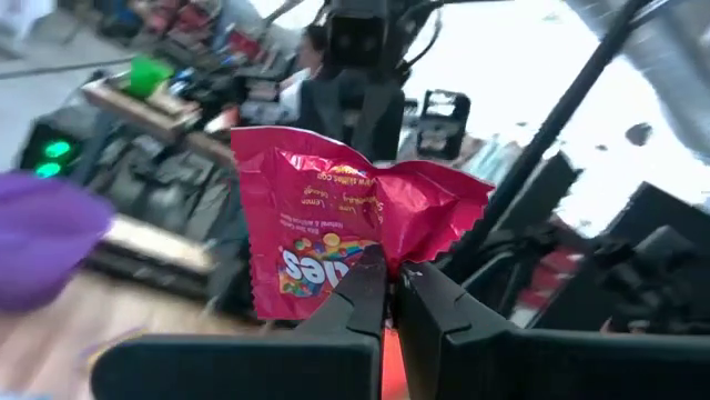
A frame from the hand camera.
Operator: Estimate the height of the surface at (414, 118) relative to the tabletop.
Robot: about 43.2 cm
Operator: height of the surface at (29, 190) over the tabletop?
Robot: about 8.8 cm
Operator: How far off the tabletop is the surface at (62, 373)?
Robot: about 0.0 cm
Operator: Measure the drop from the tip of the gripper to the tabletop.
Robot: about 38.0 cm
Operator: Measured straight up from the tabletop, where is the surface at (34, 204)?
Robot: about 7.0 cm
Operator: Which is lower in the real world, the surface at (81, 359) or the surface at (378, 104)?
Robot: the surface at (81, 359)
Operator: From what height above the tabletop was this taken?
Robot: about 41.3 cm
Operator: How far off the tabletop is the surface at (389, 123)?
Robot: about 41.7 cm
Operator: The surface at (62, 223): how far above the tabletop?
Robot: about 5.8 cm
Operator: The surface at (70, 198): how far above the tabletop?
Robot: about 9.3 cm
